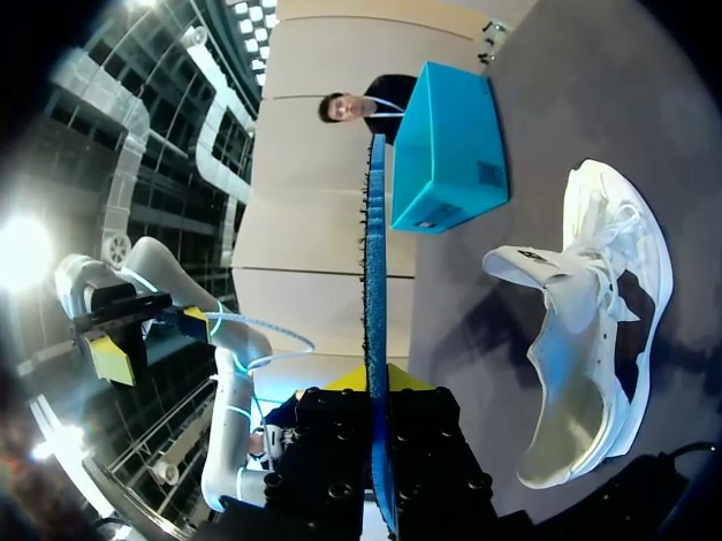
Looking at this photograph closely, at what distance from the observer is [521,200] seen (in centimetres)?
30.5

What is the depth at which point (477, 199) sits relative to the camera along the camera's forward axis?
36.4cm

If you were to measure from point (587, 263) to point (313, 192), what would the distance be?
6.058ft

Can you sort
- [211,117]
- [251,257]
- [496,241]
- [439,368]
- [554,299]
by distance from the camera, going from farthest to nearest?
[211,117] → [251,257] → [439,368] → [496,241] → [554,299]

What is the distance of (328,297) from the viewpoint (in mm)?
1735

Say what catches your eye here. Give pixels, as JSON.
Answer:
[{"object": "insole", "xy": [375, 280]}, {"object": "shoe", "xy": [593, 340]}]

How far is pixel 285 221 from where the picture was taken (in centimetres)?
171.8

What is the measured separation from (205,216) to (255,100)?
11.071 ft

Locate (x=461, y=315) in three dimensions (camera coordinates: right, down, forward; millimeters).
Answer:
(223, 101, 502)

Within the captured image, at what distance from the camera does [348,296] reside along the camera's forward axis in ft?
5.698

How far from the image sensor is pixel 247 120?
519.0 centimetres

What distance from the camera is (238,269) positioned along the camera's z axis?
1.641 meters

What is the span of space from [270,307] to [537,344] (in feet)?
6.019

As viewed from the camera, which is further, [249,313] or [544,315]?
[249,313]

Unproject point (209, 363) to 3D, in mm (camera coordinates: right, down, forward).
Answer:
(-4297, 2526, 5452)

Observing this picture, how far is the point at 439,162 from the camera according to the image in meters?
0.326

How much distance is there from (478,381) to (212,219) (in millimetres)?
6793

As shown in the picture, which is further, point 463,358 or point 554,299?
point 463,358
